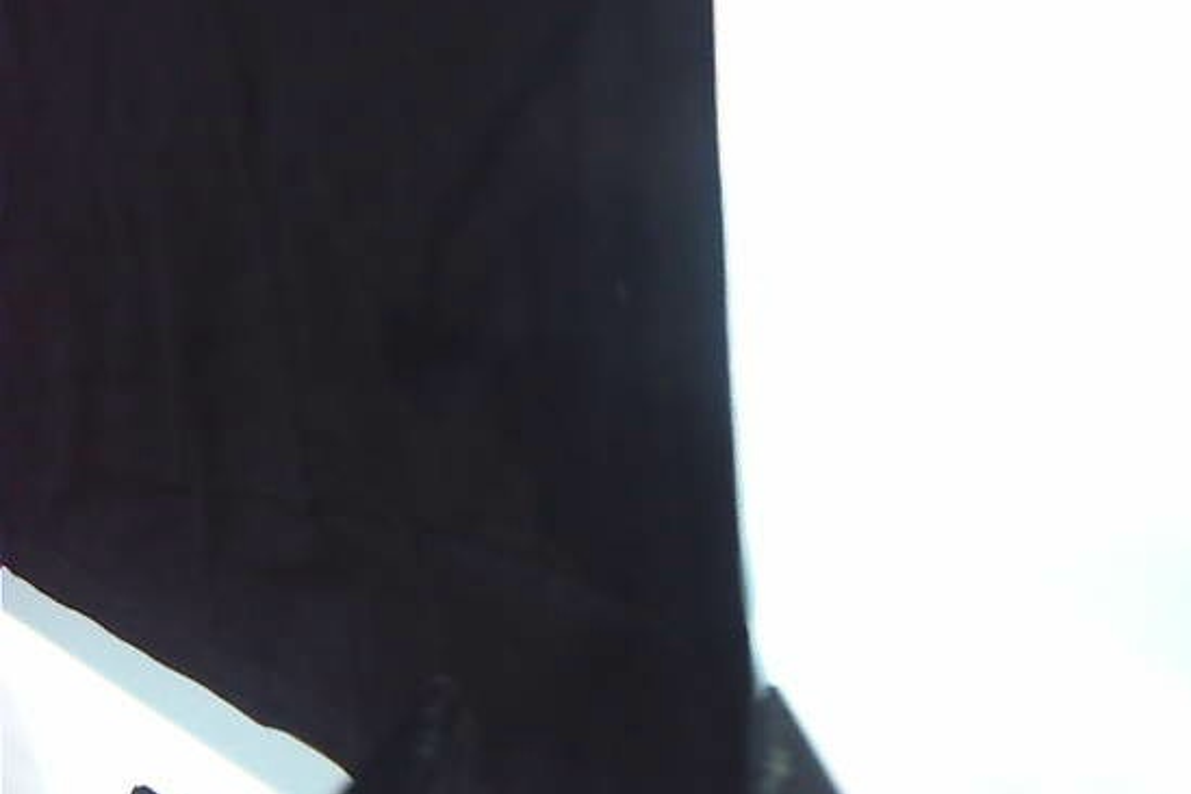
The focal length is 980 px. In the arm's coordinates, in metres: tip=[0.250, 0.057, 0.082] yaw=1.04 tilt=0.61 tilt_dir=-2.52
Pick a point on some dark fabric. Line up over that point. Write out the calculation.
Dark fabric: at (363, 363)
Going straight down, the gripper lands at: (866, 496)
Error right in the picture ≈ -0.105 m
Error up in the picture ≈ 0.000 m
Picture right, in the arm's axes = (cos(yaw), sin(yaw)) = (cos(1.04), sin(1.04)) = (0.506, 0.862)
Picture up, in the arm's axes = (-sin(yaw), cos(yaw)) = (-0.862, 0.506)
Move = error right · picture right + error up · picture up = -0.105 · (0.506, 0.862) + 0.000 · (-0.862, 0.506) = (-0.053, -0.091) m
New position = tip + move = (0.250, 0.057) + (-0.053, -0.091) = (0.197, -0.034) m
Distance to move = √((-0.053)² + (-0.091)²) = 0.105 m
Lined up already (within 0.02 m)? 0.105 ≥ 0.02, so no
